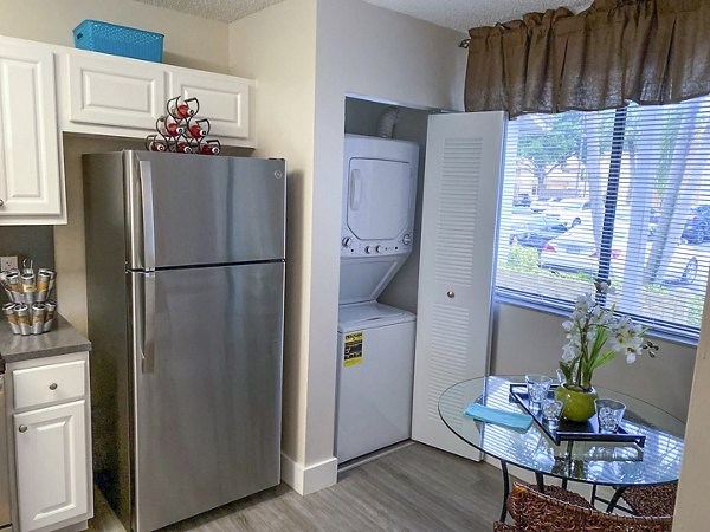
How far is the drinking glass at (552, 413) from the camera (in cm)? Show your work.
Endpoints: (551, 398), (551, 428)
True size ≈ 11.0 cm
Apparent size = 428 - 398 = 30 px
Focal length ≈ 540 px
Distance = focal length · true size / apparent size = 540 · 11.0 / 30 = 198.0 cm
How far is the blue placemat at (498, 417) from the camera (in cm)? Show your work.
Endpoints: (465, 408), (531, 425)
True size ≈ 25.5 cm
Apparent size = √((531 - 465)² + (425 - 408)²) = 68 px
Distance = focal length · true size / apparent size = 540 · 25.5 / 68 = 202.5 cm
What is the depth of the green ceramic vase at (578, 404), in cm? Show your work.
Endpoints: (555, 398), (597, 398)
True size ≈ 15.5 cm
Apparent size = 597 - 555 = 42 px
Distance = focal length · true size / apparent size = 540 · 15.5 / 42 = 199.3 cm
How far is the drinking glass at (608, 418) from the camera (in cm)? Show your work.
Endpoints: (610, 399), (610, 432)
True size ≈ 12.2 cm
Apparent size = 432 - 399 = 33 px
Distance = focal length · true size / apparent size = 540 · 12.2 / 33 = 199.6 cm
